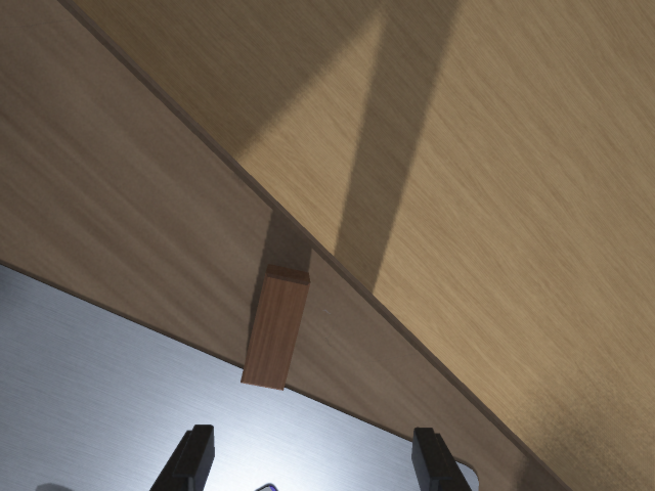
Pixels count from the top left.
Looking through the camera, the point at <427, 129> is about 33 inches away.
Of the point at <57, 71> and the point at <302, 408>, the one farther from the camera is the point at <302, 408>.
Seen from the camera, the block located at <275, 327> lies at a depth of 6 inches.
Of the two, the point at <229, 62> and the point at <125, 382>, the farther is the point at <229, 62>.
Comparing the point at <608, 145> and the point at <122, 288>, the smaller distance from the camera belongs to the point at <122, 288>.
